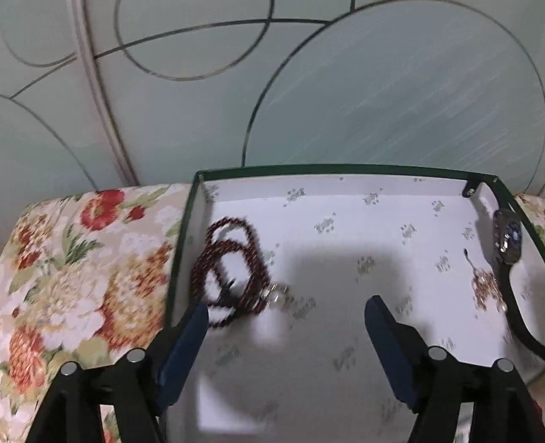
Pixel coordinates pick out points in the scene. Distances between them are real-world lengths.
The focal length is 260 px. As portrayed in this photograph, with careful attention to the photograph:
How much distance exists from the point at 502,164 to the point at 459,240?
21.6 centimetres

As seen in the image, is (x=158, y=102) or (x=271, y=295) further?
(x=158, y=102)

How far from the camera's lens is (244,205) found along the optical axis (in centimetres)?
22.9

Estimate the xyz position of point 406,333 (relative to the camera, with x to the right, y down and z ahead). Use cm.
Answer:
(4.7, 3.9, 7.6)

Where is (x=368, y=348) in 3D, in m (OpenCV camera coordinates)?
(0.061, 0.081, 0.143)

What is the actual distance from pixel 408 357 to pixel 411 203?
197 mm

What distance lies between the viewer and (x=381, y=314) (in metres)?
0.089

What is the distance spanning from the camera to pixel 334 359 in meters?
0.140

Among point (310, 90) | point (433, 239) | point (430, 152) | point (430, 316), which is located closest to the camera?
point (430, 316)

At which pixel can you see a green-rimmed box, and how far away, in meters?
(326, 168), 0.217 meters

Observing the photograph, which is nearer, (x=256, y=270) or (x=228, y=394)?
(x=228, y=394)

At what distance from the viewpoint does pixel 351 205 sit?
227 millimetres

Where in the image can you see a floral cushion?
(65, 281)

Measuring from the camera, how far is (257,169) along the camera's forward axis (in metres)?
0.214

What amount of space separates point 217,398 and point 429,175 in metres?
0.259

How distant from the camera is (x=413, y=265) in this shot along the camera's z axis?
0.599 feet

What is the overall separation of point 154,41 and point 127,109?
0.082m

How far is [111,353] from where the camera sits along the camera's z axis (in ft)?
0.461

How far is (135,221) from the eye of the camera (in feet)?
0.735

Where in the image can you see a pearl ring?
(277, 295)
